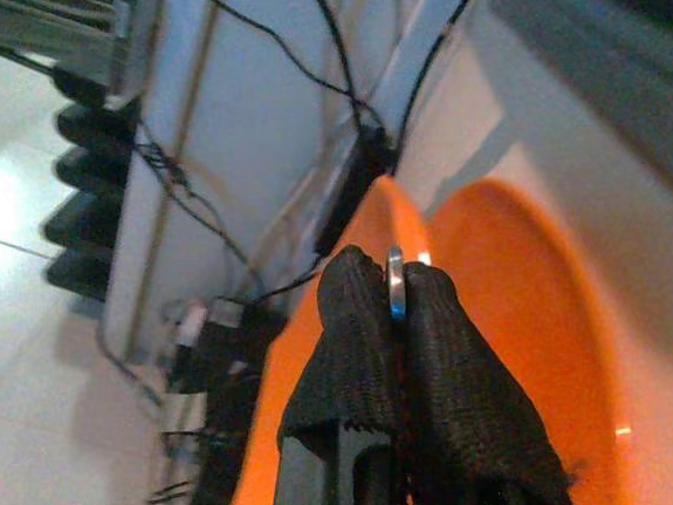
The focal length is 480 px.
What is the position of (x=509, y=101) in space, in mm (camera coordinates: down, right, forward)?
(-81, 93, 249)

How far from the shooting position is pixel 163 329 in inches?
25.69

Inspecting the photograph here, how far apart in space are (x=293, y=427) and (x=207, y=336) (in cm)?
48.6

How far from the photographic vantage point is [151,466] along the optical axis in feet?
1.958

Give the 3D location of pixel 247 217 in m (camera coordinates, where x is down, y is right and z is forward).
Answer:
(-0.037, -0.097, 0.521)

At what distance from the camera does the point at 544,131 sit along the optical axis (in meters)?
0.206

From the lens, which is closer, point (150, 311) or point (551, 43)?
point (551, 43)

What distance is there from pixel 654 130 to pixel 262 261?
45.4 cm

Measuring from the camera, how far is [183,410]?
52.1 cm

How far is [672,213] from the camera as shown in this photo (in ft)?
0.408

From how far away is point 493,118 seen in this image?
0.858 feet

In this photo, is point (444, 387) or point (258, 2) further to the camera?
point (258, 2)

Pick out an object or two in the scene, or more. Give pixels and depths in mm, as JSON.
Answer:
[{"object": "thin metal utensil", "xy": [396, 285], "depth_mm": 86}]

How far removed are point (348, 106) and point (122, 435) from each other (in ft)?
1.674

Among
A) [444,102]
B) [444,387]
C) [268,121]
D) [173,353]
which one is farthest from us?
[173,353]

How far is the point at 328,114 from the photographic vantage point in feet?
1.445

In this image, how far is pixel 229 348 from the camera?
0.518 meters

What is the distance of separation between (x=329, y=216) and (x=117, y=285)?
0.318m
